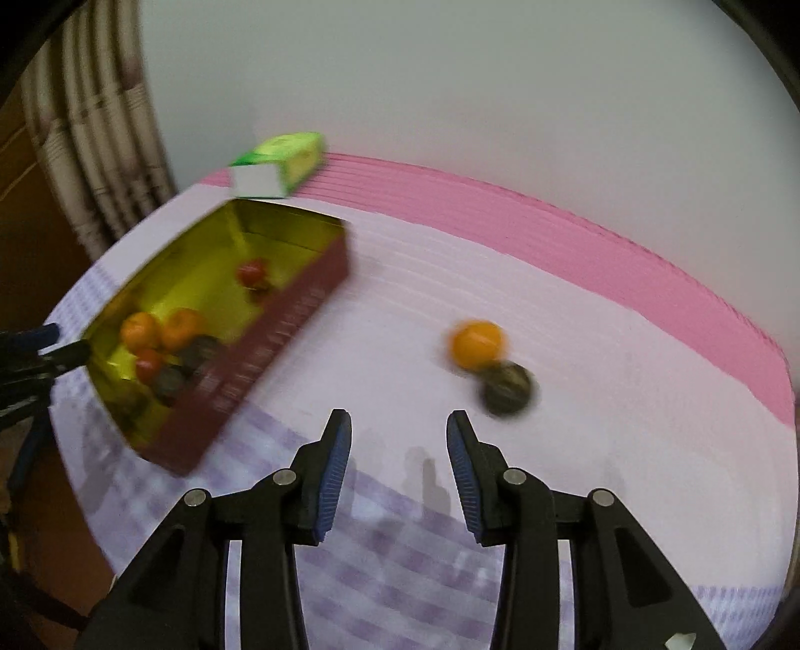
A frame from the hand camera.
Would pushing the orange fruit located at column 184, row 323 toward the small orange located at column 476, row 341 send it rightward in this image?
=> yes
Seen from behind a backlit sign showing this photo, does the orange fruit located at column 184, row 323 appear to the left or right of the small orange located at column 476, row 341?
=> right
